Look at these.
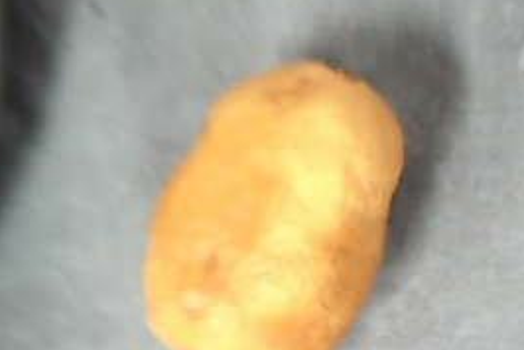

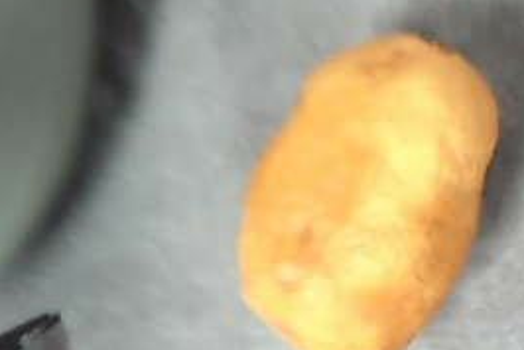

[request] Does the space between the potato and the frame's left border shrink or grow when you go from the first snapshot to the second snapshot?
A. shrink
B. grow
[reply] B
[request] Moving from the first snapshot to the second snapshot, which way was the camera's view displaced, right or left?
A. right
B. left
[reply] B
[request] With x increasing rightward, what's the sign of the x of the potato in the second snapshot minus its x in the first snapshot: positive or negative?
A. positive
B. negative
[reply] A
